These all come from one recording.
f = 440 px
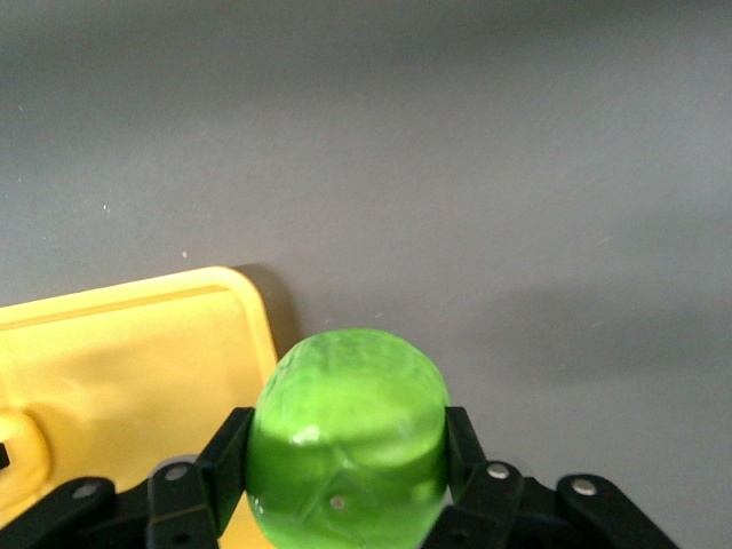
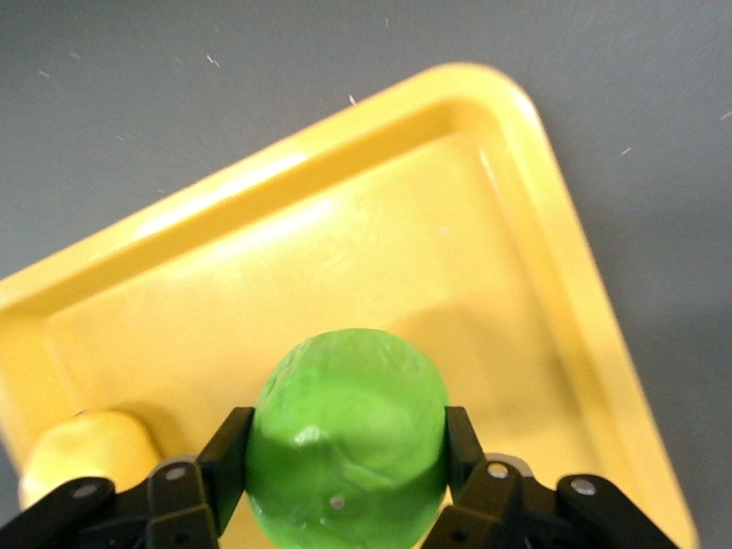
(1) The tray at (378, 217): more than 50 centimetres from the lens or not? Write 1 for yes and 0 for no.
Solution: 0
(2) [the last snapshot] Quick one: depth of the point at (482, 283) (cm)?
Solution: 22.4 centimetres
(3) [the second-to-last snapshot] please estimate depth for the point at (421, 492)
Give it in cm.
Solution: 12.7 centimetres
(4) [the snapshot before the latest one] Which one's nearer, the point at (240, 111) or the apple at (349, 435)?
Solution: the apple at (349, 435)
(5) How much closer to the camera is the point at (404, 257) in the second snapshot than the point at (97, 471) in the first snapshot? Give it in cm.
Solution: 18.9 centimetres
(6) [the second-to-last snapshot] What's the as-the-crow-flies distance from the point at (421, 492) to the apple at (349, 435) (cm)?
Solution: 2.8 centimetres
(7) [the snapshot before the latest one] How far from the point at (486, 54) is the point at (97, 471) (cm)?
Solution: 49.6 centimetres
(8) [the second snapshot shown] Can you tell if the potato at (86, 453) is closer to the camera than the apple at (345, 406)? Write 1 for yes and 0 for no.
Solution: 0
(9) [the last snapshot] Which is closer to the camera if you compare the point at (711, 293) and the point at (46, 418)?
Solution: the point at (711, 293)
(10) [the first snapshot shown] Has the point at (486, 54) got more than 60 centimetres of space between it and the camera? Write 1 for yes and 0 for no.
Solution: 0
